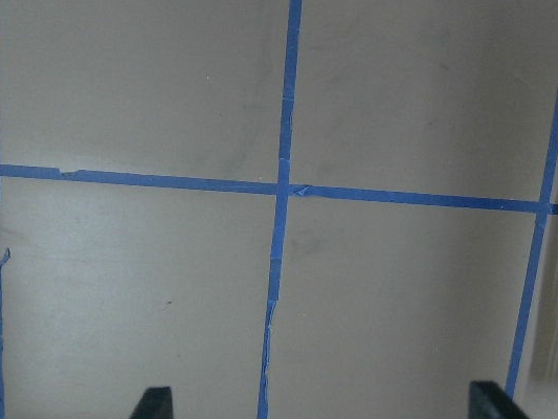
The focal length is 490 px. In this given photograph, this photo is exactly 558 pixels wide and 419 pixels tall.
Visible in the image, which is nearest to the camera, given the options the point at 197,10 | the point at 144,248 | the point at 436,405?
the point at 197,10

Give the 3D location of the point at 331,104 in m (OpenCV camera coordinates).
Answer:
(0.044, -0.088, 0.410)

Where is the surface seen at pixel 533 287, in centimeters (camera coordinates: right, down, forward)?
(23.6, 7.2, 44.7)

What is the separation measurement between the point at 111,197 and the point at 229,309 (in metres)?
0.142

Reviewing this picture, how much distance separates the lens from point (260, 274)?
0.433 m

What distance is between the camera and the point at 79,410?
445 millimetres

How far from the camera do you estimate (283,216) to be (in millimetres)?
424

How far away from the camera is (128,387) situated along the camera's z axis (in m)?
0.444

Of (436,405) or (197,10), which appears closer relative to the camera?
(197,10)

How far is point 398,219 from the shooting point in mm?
430

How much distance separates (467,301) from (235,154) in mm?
251

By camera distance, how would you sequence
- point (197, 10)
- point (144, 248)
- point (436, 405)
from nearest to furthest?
point (197, 10), point (144, 248), point (436, 405)

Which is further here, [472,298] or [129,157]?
[472,298]

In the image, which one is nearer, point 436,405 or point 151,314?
point 151,314

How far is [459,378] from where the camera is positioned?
460mm

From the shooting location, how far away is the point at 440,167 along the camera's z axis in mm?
424

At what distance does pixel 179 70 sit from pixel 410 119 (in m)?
0.197

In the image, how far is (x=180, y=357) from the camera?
0.442m

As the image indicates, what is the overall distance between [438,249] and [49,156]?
345 millimetres

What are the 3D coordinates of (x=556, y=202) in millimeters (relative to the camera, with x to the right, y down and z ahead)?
(249, -6, 434)

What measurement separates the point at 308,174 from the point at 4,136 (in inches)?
9.96

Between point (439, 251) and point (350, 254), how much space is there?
0.081 m

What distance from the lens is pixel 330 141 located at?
0.415 meters
